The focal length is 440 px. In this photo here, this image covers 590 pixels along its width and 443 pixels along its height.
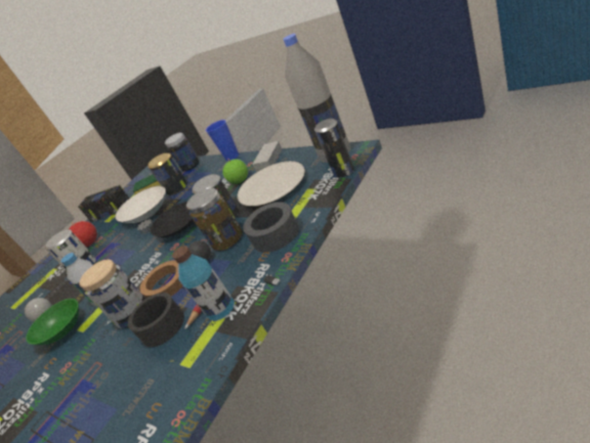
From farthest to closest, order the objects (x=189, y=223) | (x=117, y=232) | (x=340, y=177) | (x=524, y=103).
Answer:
(x=524, y=103) > (x=117, y=232) > (x=189, y=223) > (x=340, y=177)

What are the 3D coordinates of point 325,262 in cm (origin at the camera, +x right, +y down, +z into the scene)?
(12.7, 17.0, 184.3)

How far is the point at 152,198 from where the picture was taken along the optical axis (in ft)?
4.492

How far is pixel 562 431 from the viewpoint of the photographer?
104.3 centimetres

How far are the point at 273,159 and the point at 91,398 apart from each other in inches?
28.76

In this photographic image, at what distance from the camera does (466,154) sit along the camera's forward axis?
2.052m

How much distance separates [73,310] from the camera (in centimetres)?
103.2

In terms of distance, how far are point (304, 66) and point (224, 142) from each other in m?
0.438

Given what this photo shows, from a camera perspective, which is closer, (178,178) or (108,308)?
(108,308)

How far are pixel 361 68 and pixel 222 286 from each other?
73.51 inches

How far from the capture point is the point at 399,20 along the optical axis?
6.895 ft

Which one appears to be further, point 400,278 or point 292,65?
point 400,278

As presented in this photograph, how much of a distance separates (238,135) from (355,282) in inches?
59.46

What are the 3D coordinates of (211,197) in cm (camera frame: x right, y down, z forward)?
(-17.8, -5.2, 95.0)

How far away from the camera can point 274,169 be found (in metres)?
1.195

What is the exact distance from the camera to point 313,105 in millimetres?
1044

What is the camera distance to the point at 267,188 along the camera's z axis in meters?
1.149
